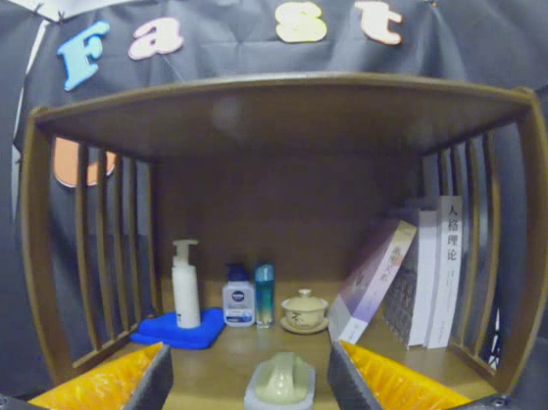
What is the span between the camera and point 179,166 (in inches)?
24.11

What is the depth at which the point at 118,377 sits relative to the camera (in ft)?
0.307

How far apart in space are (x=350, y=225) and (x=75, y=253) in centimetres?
94.1

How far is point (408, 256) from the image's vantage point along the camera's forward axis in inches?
18.08

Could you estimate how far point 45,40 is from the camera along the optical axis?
99.7 cm

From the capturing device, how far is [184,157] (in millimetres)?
586

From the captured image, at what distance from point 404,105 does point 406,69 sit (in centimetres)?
90.0

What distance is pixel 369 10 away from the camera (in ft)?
3.363

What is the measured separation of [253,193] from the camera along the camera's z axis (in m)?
0.602

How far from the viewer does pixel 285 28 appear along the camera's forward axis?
3.467 ft

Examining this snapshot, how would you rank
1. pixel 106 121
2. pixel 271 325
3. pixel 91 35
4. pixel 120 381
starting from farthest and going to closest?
pixel 91 35
pixel 271 325
pixel 106 121
pixel 120 381

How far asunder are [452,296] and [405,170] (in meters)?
0.296

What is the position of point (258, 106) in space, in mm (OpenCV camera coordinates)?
(-16, -124, 327)

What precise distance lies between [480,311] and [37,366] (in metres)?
1.466

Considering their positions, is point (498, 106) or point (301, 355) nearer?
point (498, 106)

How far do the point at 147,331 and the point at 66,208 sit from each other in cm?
76.1

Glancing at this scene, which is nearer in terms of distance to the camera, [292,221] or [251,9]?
[292,221]

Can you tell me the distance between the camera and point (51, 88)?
3.264ft

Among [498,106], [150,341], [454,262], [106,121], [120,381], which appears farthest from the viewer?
[150,341]

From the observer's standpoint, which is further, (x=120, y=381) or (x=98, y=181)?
(x=98, y=181)

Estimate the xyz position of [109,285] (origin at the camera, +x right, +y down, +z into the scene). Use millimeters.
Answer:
(-251, 139, 421)

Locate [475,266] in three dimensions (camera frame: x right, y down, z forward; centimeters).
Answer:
(27.9, 9.1, 35.9)

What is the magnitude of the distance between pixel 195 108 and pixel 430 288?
0.421 meters
